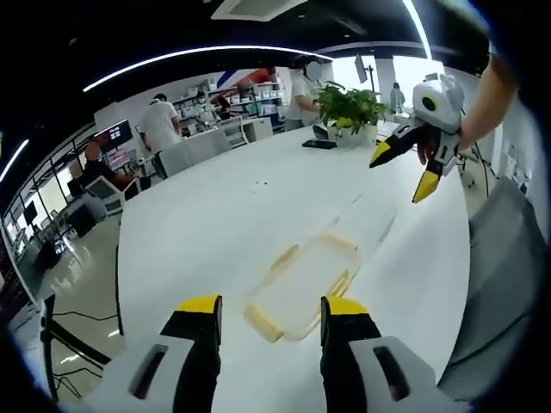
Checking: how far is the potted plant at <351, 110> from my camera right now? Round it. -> approximately 67 cm
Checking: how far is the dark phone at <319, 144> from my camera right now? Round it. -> approximately 83 cm
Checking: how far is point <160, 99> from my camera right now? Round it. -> approximately 187 cm
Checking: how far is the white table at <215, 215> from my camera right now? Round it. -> approximately 46 cm
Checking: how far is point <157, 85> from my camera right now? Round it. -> approximately 358 cm
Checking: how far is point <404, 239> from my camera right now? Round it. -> approximately 28 cm
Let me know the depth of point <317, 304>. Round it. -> approximately 22 cm
